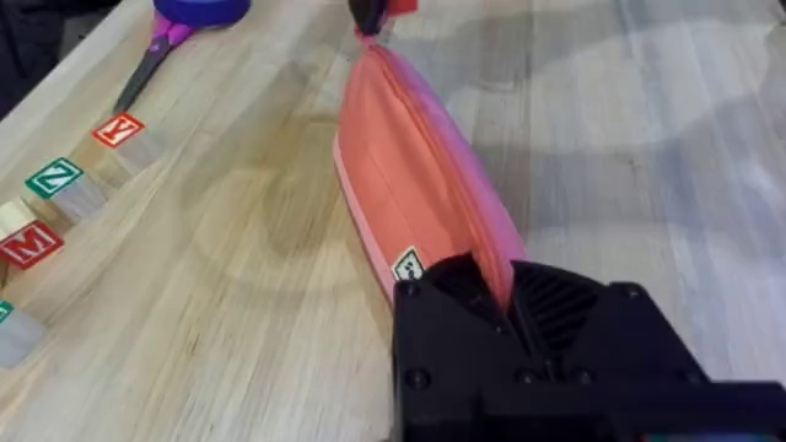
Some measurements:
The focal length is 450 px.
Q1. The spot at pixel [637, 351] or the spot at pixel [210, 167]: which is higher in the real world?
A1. The spot at pixel [637, 351].

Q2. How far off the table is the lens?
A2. Roughly 26.0 cm.

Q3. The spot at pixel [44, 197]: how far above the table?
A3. Roughly 3.0 cm.

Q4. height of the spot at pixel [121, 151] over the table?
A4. Roughly 2.3 cm.

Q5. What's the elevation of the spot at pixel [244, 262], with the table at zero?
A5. Roughly 0.0 cm.

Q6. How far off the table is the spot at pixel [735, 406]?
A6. Roughly 17.3 cm.

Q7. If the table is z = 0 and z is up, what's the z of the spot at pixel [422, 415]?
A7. Roughly 16.9 cm.

